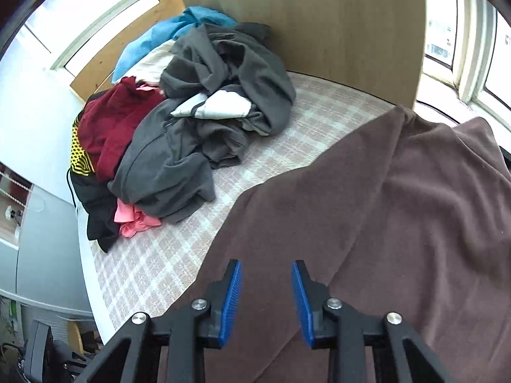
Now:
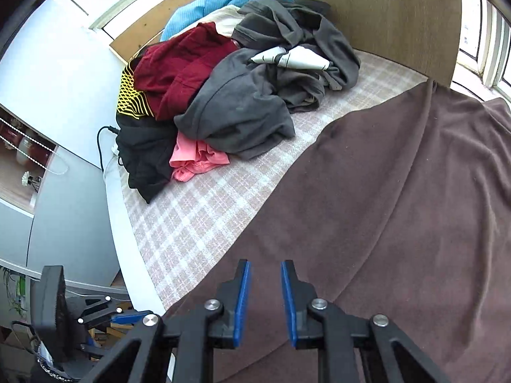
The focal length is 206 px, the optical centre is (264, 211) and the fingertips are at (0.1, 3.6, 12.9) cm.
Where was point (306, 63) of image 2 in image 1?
[223, 113]
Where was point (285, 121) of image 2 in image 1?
[204, 183]
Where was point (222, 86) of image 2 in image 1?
[138, 155]
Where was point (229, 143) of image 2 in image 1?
[153, 209]
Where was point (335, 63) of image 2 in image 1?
[258, 106]
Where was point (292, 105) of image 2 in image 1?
[214, 161]
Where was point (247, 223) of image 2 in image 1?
[172, 288]
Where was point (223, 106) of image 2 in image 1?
[140, 177]
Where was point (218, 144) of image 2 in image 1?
[145, 210]
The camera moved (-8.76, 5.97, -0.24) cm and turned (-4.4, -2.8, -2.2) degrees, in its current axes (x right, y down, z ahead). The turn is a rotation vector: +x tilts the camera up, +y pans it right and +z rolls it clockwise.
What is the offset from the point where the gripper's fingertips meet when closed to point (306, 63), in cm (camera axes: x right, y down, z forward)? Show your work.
Same point in image 1: (223, 113)
Lens distortion: too large to triangulate
Estimated depth ≈ 21.2 cm
Right of the camera ≈ 5.5 cm
Down from the camera ≈ -19.1 cm
From the fingertips = (right, down, depth) - fingertips = (5.5, -19.1, 21.2) - (0.1, 3.6, 12.9) = (5.4, -22.7, 8.3) cm
Would closing now pinch that exact spot? no
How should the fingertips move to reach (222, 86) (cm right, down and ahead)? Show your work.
Same point in image 1: (138, 155)
Lens distortion: too large to triangulate
Estimated depth ≈ 20.9 cm
Right of the camera ≈ -5.0 cm
Down from the camera ≈ -14.9 cm
From the fingertips = (right, down, depth) - fingertips = (-5.0, -14.9, 20.9) - (0.1, 3.6, 12.9) = (-5.1, -18.5, 8.0) cm
Would closing now pinch that exact spot? no
